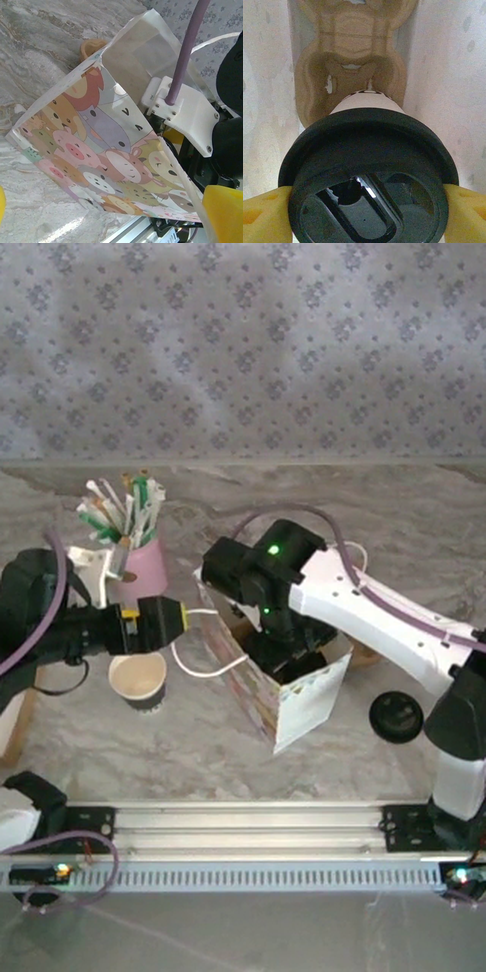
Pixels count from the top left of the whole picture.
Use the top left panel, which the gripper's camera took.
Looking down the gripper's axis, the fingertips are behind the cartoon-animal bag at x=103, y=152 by 4 in.
